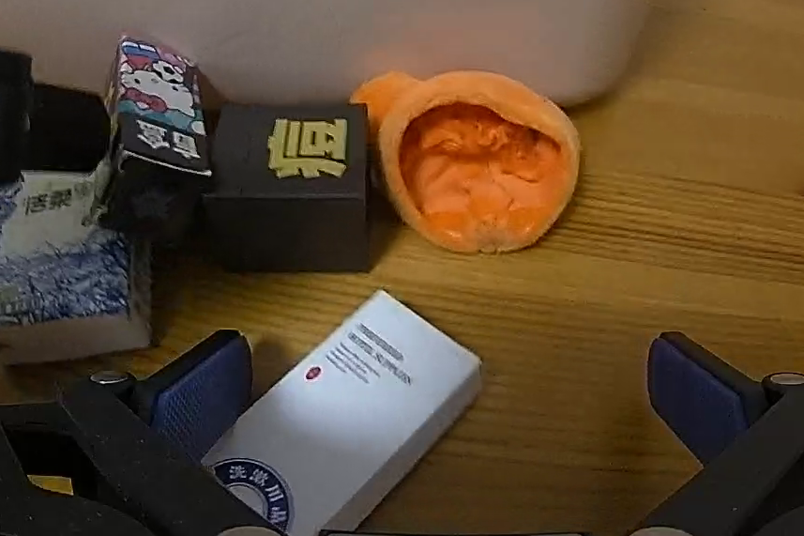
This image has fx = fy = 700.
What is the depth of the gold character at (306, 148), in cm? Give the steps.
Physical size ~ 1.9 cm
Edges: (268, 148), (345, 148)
Size in pixels = 345 - 268 = 77 px
Depth = focal length * physical size / size in pixels = 700 * 1.9 / 77 = 17.3 cm
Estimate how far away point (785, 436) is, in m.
0.076
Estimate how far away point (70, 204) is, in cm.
16.4
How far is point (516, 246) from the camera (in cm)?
18.8
